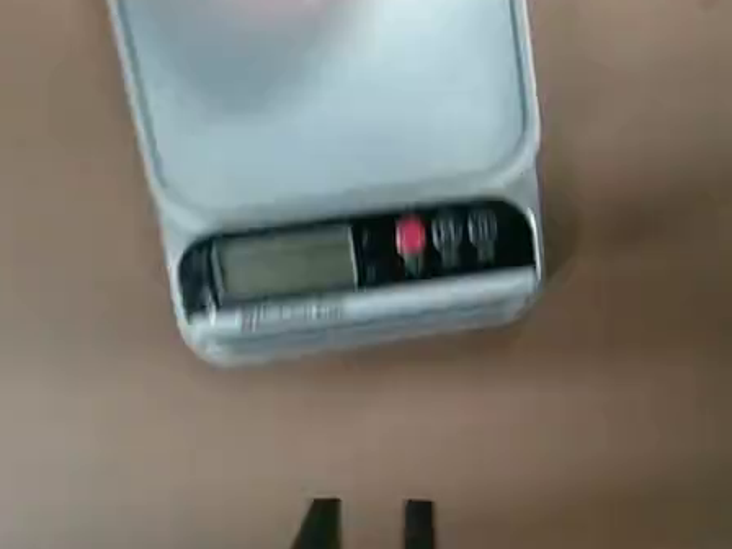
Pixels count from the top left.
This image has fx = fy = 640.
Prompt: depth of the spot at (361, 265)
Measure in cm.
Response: approximately 25.6 cm

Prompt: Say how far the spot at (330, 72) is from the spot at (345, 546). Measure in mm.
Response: approximately 206 mm

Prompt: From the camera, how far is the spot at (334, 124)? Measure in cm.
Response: approximately 23.6 cm

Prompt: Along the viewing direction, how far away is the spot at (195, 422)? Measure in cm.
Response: approximately 28.1 cm

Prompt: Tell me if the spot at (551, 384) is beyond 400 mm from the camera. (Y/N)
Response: N

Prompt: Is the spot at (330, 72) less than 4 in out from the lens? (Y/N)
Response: N

